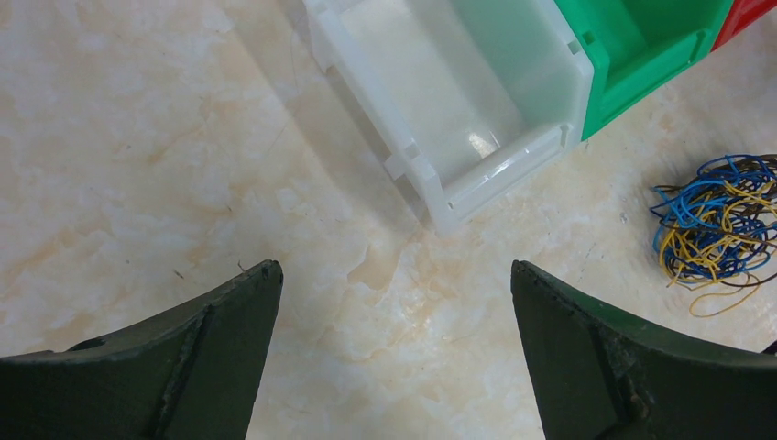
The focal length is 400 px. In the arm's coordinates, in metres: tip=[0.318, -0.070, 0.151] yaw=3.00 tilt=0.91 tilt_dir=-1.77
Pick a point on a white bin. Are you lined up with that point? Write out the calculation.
White bin: at (467, 71)
Going straight down, the gripper lands at: (381, 253)
Error right in the picture ≈ 0.064 m
Error up in the picture ≈ 0.134 m
Picture right, in the arm's axes = (cos(yaw), sin(yaw)) = (cos(3.00), sin(3.00)) = (-0.990, 0.141)
Picture up, in the arm's axes = (-sin(yaw), cos(yaw)) = (-0.141, -0.990)
Move = error right · picture right + error up · picture up = 0.064 · (-0.990, 0.141) + 0.134 · (-0.141, -0.990) = (-0.082, -0.124) m
New position = tip + move = (0.318, -0.070) + (-0.082, -0.124) = (0.236, -0.194) m
Distance to move = √((-0.082)² + (-0.124)²) = 0.149 m
Lined up (within 0.02 m)? 0.149 ≥ 0.02, so no
